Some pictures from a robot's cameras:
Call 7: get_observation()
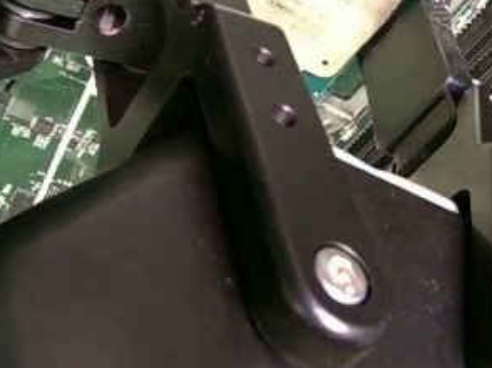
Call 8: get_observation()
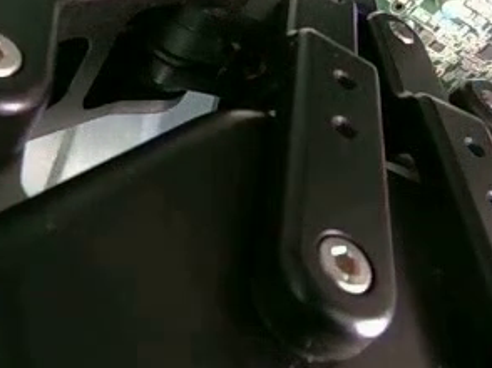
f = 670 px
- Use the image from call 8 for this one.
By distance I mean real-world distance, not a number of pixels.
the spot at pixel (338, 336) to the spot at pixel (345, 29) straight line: 2.7 inches
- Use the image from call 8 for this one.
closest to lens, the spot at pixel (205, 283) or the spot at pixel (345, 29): the spot at pixel (205, 283)
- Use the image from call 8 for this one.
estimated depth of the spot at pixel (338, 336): 2.7 inches
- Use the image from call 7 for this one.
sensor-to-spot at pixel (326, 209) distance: 3.0 inches
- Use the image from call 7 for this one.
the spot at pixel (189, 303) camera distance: 2.7 inches
